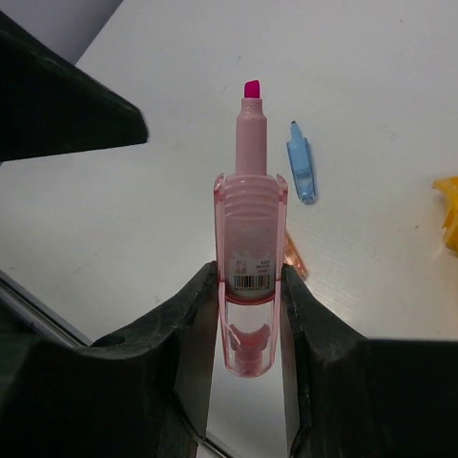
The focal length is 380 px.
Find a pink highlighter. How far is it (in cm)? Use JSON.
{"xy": [250, 143], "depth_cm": 12.8}
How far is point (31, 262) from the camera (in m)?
0.517
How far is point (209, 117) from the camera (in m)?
0.523
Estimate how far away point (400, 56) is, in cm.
47.5
